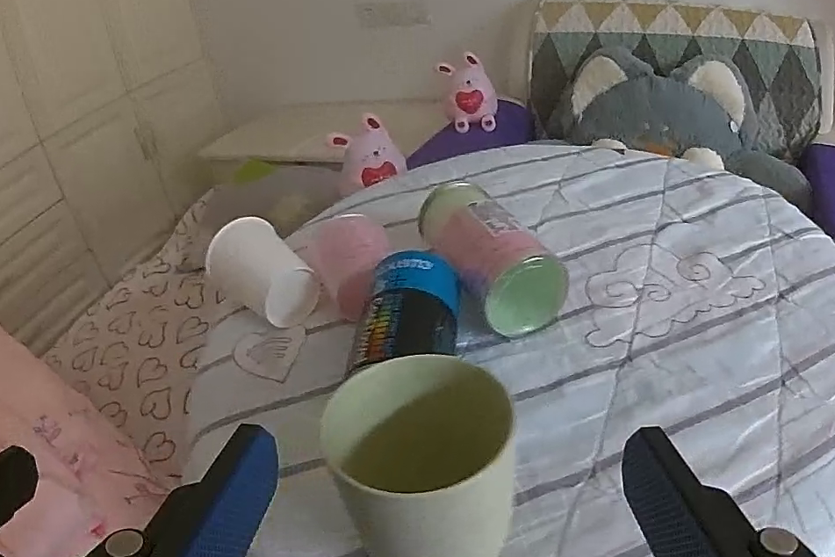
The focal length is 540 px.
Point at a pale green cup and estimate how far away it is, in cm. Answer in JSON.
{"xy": [415, 435], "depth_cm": 24.8}
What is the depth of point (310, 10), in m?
1.578
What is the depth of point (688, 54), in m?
0.986
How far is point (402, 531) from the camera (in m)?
0.193
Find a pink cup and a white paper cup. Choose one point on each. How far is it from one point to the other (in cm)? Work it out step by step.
Pink cup: pixel (348, 249), depth ~ 40.4 cm
White paper cup: pixel (249, 264), depth ~ 40.9 cm
Difference in the image plane ~ 8.2 cm
Depth difference = 40.9 - 40.4 = 0.5 cm
Total distance = sqrt(difference in the image plane**2 + depth difference**2) = sqrt(8.2**2 + 0.5**2) = 8.2 cm
